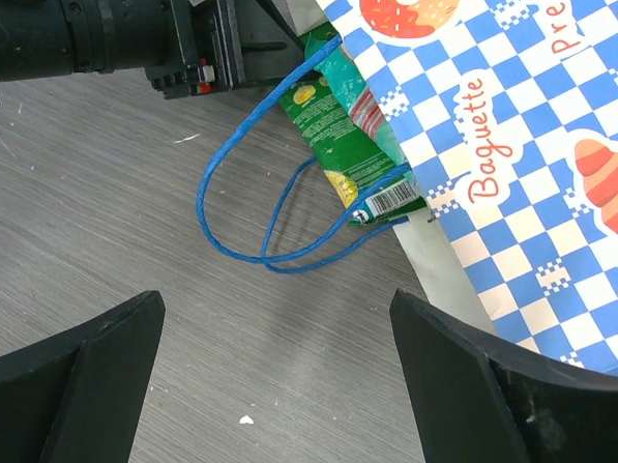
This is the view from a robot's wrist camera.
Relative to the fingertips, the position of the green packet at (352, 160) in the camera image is higher.
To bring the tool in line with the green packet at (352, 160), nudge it right.
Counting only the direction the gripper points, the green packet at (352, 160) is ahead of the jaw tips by 15.6 centimeters.
